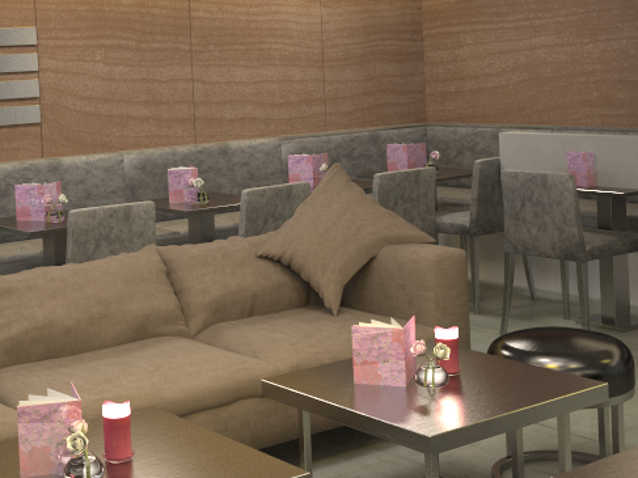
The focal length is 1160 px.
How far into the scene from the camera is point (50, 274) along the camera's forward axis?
3719mm

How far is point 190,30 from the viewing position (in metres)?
6.44

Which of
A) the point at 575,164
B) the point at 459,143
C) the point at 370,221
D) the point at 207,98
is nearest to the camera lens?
the point at 370,221

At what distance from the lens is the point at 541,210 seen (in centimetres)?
525

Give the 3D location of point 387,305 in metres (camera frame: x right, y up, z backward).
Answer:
(0.23, -0.23, -4.22)

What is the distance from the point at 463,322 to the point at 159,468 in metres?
1.73

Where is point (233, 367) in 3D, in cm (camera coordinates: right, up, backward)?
(-26, -38, -358)

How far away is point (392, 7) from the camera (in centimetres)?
739

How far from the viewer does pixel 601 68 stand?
6590mm

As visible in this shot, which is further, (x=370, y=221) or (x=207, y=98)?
(x=207, y=98)

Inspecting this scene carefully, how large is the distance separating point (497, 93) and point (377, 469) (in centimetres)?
383

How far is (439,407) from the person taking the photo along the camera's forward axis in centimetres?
306

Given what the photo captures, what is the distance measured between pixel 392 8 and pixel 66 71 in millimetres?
2381

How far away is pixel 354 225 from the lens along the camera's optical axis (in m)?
4.22

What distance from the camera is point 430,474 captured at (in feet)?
9.74

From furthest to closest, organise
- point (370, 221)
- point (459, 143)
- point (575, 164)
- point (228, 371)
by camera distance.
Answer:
point (459, 143) > point (575, 164) > point (370, 221) > point (228, 371)

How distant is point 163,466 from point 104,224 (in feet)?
6.57

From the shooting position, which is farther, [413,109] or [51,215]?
[413,109]

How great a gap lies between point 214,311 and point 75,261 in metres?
0.75

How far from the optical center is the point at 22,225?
4818 mm

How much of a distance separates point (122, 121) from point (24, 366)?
2838 mm

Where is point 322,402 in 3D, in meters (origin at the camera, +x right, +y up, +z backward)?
(0.01, -0.42, -3.14)

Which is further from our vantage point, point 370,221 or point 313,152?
point 313,152
